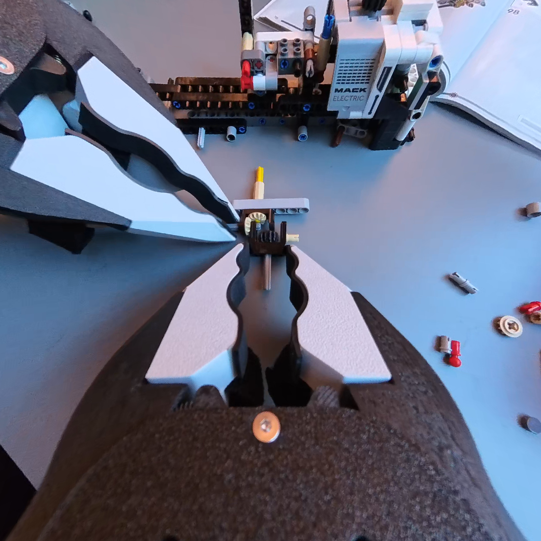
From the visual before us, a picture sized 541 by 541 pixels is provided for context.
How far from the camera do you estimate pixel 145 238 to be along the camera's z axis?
0.161m

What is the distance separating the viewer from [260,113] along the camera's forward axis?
0.177 metres

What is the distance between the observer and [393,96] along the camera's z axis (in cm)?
15.2

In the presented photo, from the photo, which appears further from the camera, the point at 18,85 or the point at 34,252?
the point at 34,252

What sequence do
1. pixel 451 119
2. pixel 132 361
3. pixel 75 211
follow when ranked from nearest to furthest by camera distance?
pixel 132 361 → pixel 75 211 → pixel 451 119

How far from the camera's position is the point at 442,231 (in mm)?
159

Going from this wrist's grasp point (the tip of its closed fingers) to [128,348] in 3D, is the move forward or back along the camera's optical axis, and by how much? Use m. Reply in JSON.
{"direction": "back", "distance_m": 0.081}

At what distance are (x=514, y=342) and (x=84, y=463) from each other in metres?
0.208

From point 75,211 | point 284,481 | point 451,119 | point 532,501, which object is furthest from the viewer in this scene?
point 451,119

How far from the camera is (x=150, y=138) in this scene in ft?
0.373

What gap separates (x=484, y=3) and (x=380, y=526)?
341 mm

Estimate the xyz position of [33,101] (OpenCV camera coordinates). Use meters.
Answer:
(-0.101, -0.072, 0.097)

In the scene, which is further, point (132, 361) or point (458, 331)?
point (458, 331)

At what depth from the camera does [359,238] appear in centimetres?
15.8

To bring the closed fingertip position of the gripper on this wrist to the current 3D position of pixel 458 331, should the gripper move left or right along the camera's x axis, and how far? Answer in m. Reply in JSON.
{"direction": "right", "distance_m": 0.117}

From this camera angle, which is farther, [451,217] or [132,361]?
[451,217]

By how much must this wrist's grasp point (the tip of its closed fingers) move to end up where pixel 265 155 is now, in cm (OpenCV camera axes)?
(-0.4, -7.5, 2.6)

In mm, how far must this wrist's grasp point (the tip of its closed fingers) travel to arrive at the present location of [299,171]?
68

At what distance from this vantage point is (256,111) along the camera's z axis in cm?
17.6

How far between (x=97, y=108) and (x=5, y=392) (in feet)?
0.554

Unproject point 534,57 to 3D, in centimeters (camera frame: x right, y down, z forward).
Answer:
(22.7, -18.3, 19.5)

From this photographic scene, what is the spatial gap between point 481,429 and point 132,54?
1.272 feet

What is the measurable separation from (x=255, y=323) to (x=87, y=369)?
0.344ft

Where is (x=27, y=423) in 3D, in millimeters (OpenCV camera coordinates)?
(-139, 88, 130)

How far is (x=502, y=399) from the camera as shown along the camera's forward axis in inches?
5.10

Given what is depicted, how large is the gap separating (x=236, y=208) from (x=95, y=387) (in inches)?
4.84

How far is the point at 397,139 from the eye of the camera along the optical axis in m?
0.169
